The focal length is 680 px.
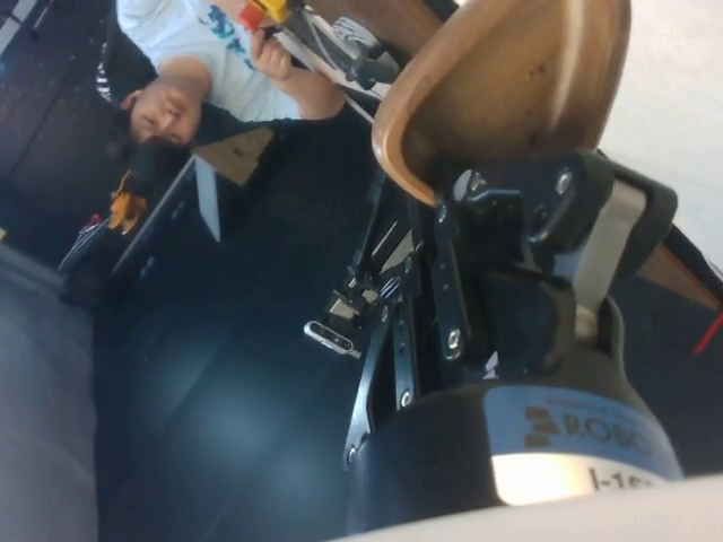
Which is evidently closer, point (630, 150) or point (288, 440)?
point (630, 150)

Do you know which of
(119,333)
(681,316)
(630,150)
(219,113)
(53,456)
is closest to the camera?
(630,150)

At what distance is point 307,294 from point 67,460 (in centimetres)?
139.7

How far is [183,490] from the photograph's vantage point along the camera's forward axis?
2569 mm

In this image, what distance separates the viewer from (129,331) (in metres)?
4.10

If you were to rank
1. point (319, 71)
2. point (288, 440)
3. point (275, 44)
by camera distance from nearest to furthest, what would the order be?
point (275, 44) < point (319, 71) < point (288, 440)

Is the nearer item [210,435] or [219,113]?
[219,113]

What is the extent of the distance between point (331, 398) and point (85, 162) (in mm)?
3371

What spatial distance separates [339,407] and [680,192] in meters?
1.60

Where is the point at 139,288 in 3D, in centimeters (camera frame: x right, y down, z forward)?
(-144.5, 3.3, 442.7)

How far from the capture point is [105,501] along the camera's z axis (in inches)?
118.52

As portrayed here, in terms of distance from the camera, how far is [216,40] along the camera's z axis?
1.76 m

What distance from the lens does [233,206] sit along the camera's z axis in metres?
3.73

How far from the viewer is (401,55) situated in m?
1.03

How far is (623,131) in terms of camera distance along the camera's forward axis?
0.66 metres

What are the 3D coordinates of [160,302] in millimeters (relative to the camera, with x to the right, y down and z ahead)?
(-1173, 108, 3967)

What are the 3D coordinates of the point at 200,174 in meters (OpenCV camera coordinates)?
(-0.915, -0.608, 3.839)

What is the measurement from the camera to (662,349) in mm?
1264

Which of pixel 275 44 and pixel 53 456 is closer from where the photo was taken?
pixel 275 44

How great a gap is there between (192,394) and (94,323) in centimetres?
210.2

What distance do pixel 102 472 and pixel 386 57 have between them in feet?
9.22

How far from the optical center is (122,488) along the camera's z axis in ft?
9.71

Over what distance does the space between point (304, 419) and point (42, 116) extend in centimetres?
339.9
